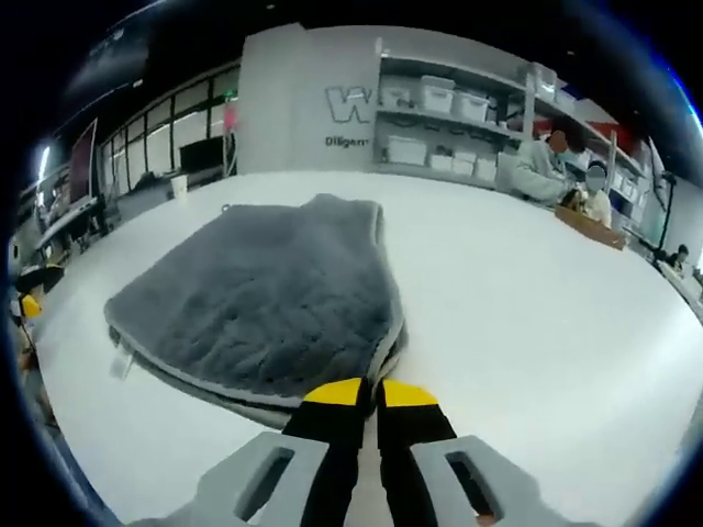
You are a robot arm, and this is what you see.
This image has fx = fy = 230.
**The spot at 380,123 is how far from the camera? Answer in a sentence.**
The z-distance from the camera to the spot at 380,123 is 2.21 metres.

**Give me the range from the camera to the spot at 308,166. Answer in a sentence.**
Seen from the camera, the spot at 308,166 lies at a depth of 2.50 metres.

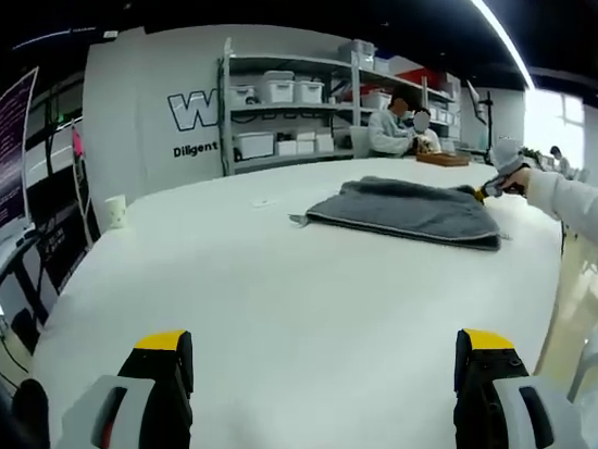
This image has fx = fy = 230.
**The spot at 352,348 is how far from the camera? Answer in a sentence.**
The z-distance from the camera to the spot at 352,348 is 0.17 metres.

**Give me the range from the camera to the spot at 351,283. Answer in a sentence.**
Seen from the camera, the spot at 351,283 lies at a depth of 0.25 metres.

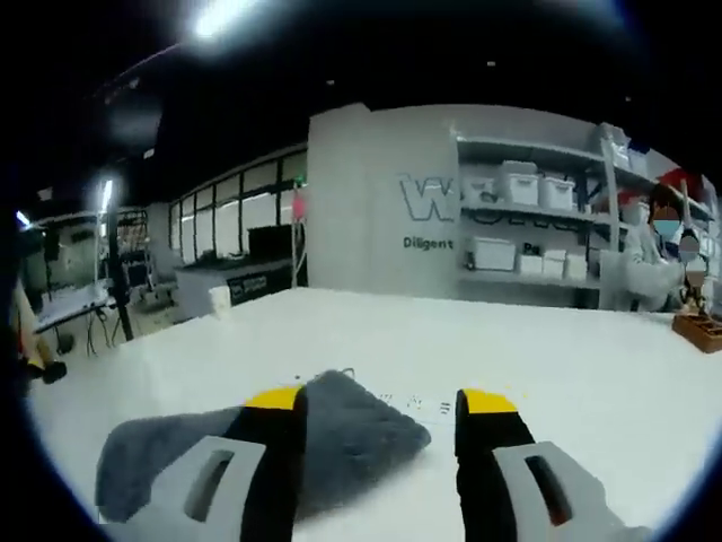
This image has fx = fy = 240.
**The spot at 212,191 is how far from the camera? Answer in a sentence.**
The z-distance from the camera to the spot at 212,191 is 3.67 metres.

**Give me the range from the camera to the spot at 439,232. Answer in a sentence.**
Seen from the camera, the spot at 439,232 lies at a depth of 2.27 metres.

